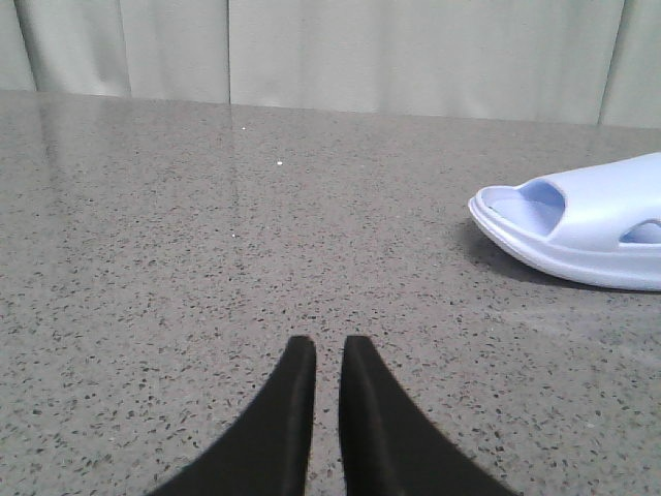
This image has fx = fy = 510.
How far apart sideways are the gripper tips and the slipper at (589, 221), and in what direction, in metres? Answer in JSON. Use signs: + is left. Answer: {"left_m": -0.142}
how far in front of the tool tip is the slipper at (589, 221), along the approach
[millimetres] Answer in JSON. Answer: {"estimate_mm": 161}
